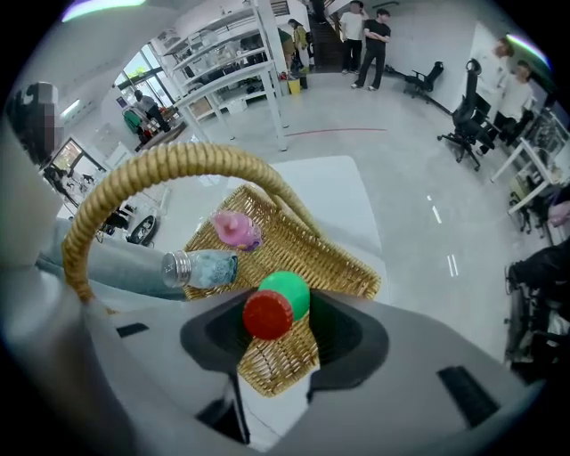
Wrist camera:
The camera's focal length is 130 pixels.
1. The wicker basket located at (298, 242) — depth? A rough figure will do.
150 mm, roughly.
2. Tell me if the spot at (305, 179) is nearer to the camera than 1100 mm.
Yes.
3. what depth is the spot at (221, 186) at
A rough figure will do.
It's about 1176 mm away.
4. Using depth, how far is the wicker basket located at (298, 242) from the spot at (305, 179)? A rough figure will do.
Straight line: 346 mm.
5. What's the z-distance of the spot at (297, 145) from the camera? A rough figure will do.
It's 1206 mm away.
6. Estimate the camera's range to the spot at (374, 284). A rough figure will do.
96 mm.
